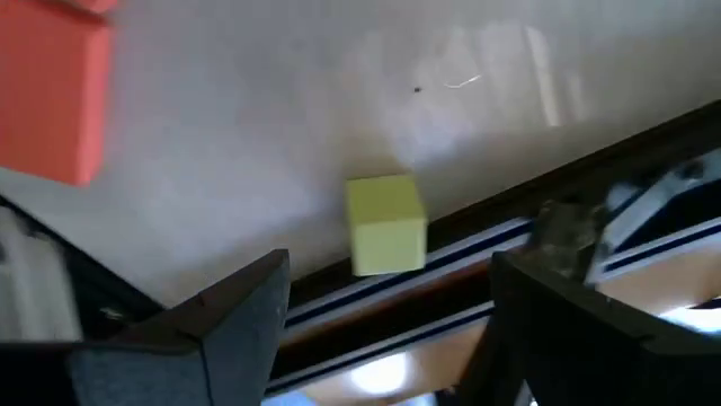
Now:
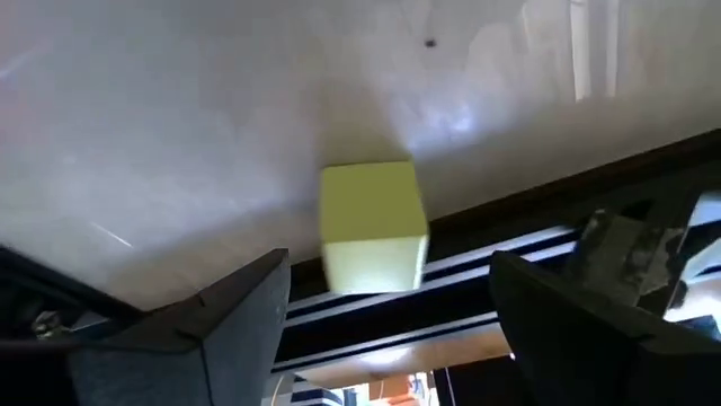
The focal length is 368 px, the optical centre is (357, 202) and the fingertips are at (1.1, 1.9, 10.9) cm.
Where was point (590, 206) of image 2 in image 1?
[541, 200]
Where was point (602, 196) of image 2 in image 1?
[549, 193]
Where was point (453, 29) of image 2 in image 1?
[433, 80]
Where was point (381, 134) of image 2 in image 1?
[388, 154]
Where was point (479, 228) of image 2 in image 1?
[465, 221]
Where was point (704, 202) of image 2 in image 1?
[617, 189]
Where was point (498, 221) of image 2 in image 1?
[479, 217]
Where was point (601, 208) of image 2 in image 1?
[548, 199]
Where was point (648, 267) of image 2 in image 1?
[583, 234]
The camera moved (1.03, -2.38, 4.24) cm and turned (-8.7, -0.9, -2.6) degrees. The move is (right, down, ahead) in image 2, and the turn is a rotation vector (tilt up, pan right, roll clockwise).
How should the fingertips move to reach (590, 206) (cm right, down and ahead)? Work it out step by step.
In image 1: (541, 200)
Lens distortion: small
Without the rotation = (541, 200) rotated by (8.7, 0.9, 2.6) degrees = (552, 152)
Disparity in y = 152 - 206 = -54 px
Pixels from centre = 152 - 202 = -50 px
Depth = (focal length * move down - pixels from centre * move ahead) / disparity = (368 * (-2.38) - (-50) * 4.24) / (-54) = (-875.84 - (-212)) / (-54) = -663.84 / (-54) = 12.3 cm
Right of the camera = (x - centre x) * depth / focal length = (590 - 357) * 12.3 / 368 = 7.8 cm
Down from the camera = (y - centre y) * depth / focal length = (206 - 202) * 12.3 / 368 = 0.1 cm
Offset = (right, down, depth) - fingertips = (7.8, 0.1, 12.3) - (1.1, 1.9, 10.9) = (6.7, -1.8, 1.4) cm
Between the fingers? no
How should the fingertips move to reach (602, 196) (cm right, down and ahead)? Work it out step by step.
In image 1: (549, 193)
Lens distortion: small
Without the rotation = (549, 193) rotated by (8.7, 0.9, 2.6) degrees = (561, 145)
Disparity in y = 145 - 196 = -51 px
Pixels from centre = 145 - 202 = -57 px
Depth = (focal length * move down - pixels from centre * move ahead) / disparity = (368 * (-2.38) - (-57) * 4.24) / (-51) = (-875.84 - (-241.68)) / (-51) = -634.16 / (-51) = 12.4 cm
Right of the camera = (x - centre x) * depth / focal length = (602 - 357) * 12.4 / 368 = 8.3 cm
Down from the camera = (y - centre y) * depth / focal length = (196 - 202) * 12.4 / 368 = -0.2 cm
Offset = (right, down, depth) - fingertips = (8.3, -0.2, 12.4) - (1.1, 1.9, 10.9) = (7.2, -2.1, 1.5) cm
Between the fingers? no
